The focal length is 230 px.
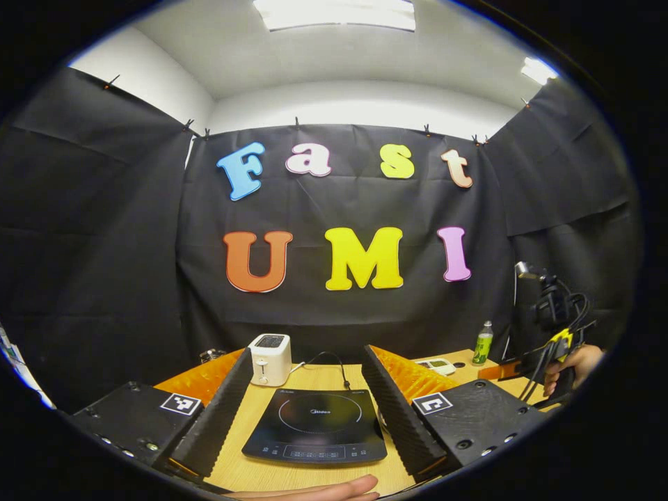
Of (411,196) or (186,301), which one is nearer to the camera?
(186,301)

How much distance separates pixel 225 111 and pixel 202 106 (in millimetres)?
262

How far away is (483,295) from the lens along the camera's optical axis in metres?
0.870

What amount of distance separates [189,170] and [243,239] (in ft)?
1.933

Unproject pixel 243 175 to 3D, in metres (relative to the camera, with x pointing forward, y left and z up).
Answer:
(0.992, 0.444, 0.435)

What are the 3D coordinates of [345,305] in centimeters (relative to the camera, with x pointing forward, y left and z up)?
(90.0, -5.1, -25.8)

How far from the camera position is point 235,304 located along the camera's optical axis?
0.855 meters

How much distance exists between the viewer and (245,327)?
32.86 inches

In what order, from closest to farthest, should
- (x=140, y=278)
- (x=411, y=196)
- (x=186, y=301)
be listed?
(x=140, y=278) → (x=186, y=301) → (x=411, y=196)

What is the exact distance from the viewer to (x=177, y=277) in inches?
32.61

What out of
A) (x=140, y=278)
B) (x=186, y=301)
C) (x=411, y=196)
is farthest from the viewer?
(x=411, y=196)

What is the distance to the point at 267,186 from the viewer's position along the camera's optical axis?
0.990 meters

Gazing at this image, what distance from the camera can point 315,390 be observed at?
56.3 cm

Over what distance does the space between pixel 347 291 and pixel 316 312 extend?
0.164 metres

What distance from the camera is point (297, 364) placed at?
2.528ft

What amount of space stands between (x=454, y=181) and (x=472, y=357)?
965mm

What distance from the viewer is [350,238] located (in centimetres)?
96.4

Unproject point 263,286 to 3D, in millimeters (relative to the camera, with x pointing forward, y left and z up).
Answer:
(889, 295, -172)

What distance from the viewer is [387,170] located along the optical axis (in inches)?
41.08

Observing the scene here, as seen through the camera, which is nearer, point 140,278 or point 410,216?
point 140,278

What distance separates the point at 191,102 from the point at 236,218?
168.0 cm

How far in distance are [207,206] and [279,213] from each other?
0.369m

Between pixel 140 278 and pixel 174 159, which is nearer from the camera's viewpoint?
pixel 140 278
